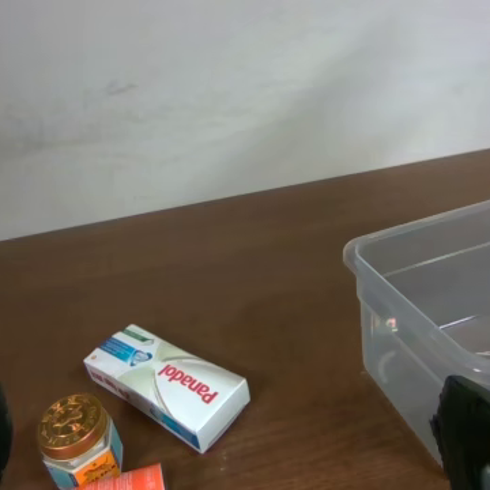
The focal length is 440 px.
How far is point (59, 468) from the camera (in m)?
0.24
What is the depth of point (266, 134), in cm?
59.4
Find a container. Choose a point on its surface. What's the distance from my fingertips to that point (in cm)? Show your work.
Where the fingertips would meet: at (222, 403), depth ≈ 9.5 cm
Container: at (79, 440), depth ≈ 23.8 cm
Forward = object depth - fingertip depth = 23.8 - 9.5 = 14.3 cm
Right of the fingertips ≈ -7.9 cm
Down from the fingertips ≈ 7.1 cm
Total distance = √(forward² + right² + down²) = √(14.3² + (-7.9)² + 7.1²) = 17.8 cm
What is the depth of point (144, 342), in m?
0.34
